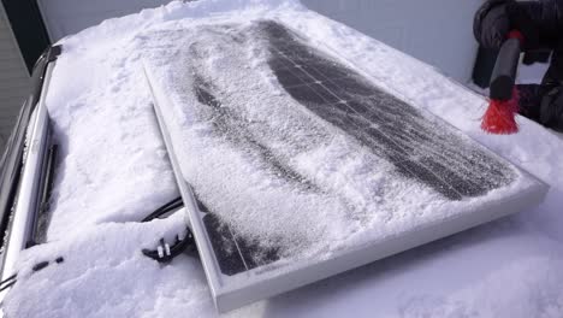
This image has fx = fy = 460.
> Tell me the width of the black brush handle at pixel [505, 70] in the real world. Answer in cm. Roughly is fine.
4 centimetres
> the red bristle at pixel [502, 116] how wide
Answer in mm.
76 millimetres
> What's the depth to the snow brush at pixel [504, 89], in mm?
882 millimetres
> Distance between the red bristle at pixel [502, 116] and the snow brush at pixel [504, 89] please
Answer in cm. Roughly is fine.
9 centimetres
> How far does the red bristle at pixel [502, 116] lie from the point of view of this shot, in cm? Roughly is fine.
96 centimetres
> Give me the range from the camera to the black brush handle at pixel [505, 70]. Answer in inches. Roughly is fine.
35 inches
